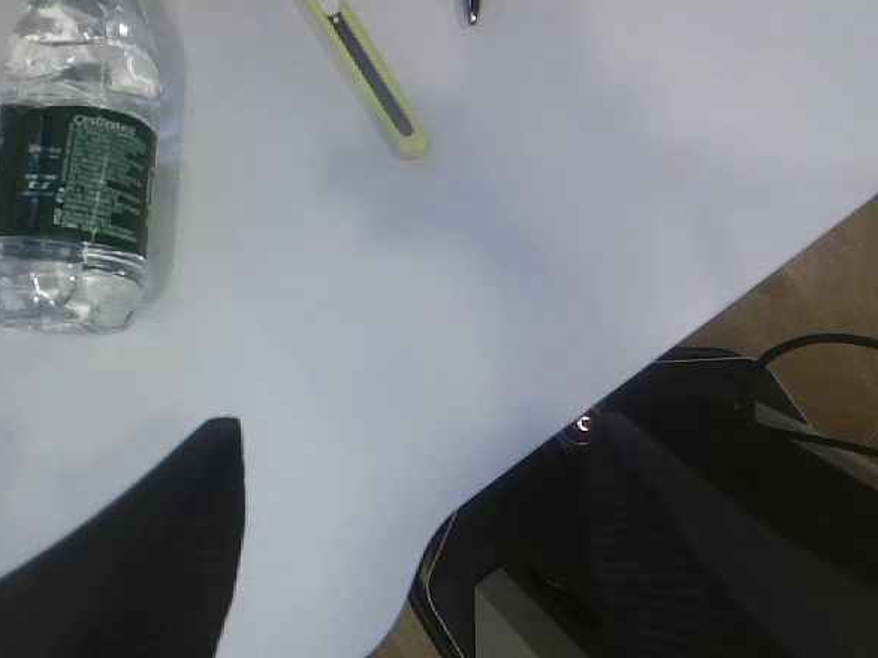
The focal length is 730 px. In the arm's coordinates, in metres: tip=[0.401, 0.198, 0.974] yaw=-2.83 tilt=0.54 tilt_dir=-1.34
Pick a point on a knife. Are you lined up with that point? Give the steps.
Knife: at (355, 53)
Spot straight below the gripper: (383, 428)
Offset right in the image ≈ -0.017 m
Offset up in the image ≈ 0.170 m
Image right, in the arm's axes = (cos(yaw), sin(yaw)) = (cos(-2.83), sin(-2.83)) = (-0.952, -0.307)
Image up, in the arm's axes = (-sin(yaw), cos(yaw)) = (0.307, -0.952)
Move = offset right * image right + offset up * image up = -0.017 * (-0.952, -0.307) + 0.170 * (0.307, -0.952) = (0.068, -0.157) m
Target = tip + move = (0.401, 0.198) + (0.068, -0.157) = (0.469, 0.041) m
Length of the move = sqrt(0.068^2 + (-0.157)^2) = 0.171 m
Lined up (within 0.02 m)? 0.171 >= 0.02, so no
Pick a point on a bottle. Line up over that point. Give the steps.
Bottle: at (71, 165)
Spot straight below the gripper: (383, 428)
Offset right in the image ≈ -0.118 m
Offset up in the image ≈ 0.096 m
Image right, in the arm's axes = (cos(yaw), sin(yaw)) = (cos(-2.83), sin(-2.83)) = (-0.952, -0.307)
Image up, in the arm's axes = (-sin(yaw), cos(yaw)) = (0.307, -0.952)
Move = offset right * image right + offset up * image up = -0.118 * (-0.952, -0.307) + 0.096 * (0.307, -0.952) = (0.142, -0.055) m
Target = tip + move = (0.401, 0.198) + (0.142, -0.055) = (0.543, 0.143) m
Length of the move = sqrt(0.142^2 + (-0.055)^2) = 0.152 m
Lined up already (within 0.02 m)? 0.152 >= 0.02, so no
